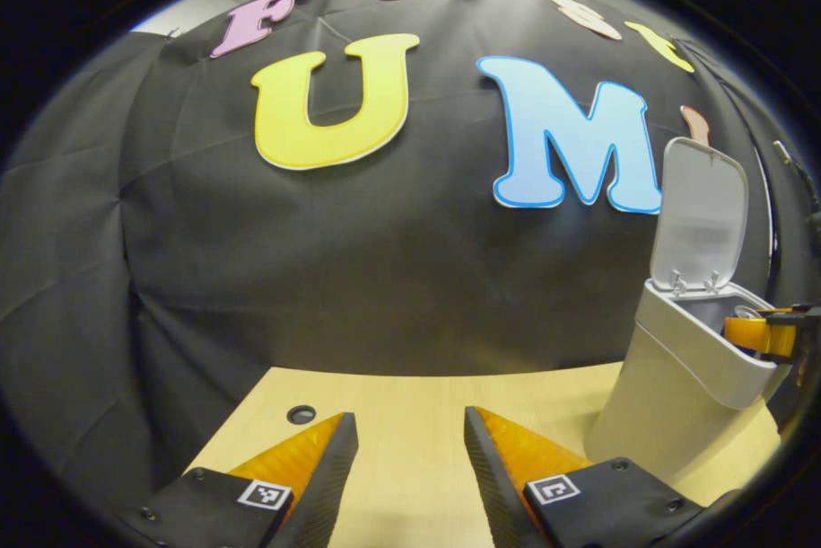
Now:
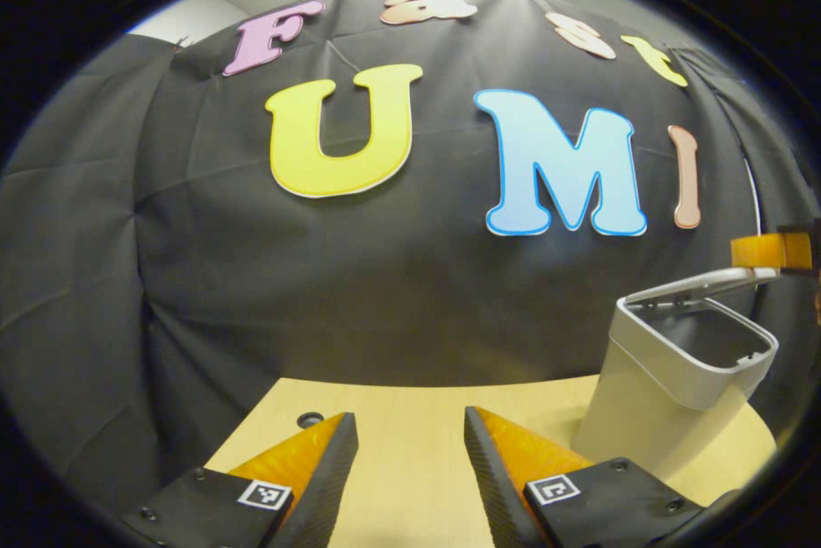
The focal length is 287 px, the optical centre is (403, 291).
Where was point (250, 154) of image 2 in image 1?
[235, 131]
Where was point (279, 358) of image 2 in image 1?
[269, 346]
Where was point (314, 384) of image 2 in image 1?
[307, 373]
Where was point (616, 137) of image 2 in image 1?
[630, 111]
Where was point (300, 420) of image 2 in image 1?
[291, 413]
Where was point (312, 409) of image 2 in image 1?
[305, 401]
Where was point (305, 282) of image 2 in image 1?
[294, 263]
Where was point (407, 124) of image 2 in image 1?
[403, 90]
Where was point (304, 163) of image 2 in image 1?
[291, 135]
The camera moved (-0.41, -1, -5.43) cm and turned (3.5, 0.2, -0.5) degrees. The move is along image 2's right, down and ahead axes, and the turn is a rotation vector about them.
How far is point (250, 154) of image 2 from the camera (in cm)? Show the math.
Match in image 1: (235, 131)
Lens distortion: too large to triangulate
Depth ≈ 49.1 cm
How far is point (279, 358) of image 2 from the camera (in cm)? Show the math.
Match in image 1: (269, 346)
Lens distortion: too large to triangulate
Depth ≈ 62.6 cm
